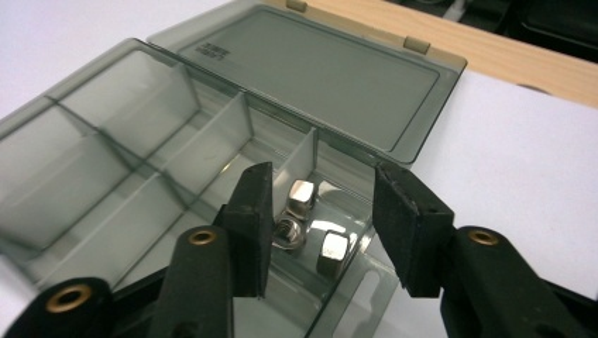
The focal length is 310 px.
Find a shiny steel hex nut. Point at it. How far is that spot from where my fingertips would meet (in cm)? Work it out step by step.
Where the fingertips would meet: at (322, 186), depth ≈ 11.2 cm
Shiny steel hex nut: at (334, 244), depth ≈ 12.5 cm
Forward = object depth − fingertip depth = 12.5 − 11.2 = 1.3 cm
Right of the fingertips ≈ 0.6 cm
Down from the fingertips ≈ 2.4 cm
Distance = √(forward² + right² + down²) = √(1.3² + 0.6² + 2.4²) = 2.8 cm
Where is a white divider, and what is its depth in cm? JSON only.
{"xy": [196, 164], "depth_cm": 16.7}
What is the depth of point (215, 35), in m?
0.256
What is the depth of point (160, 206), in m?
0.157
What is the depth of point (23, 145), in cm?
17.5
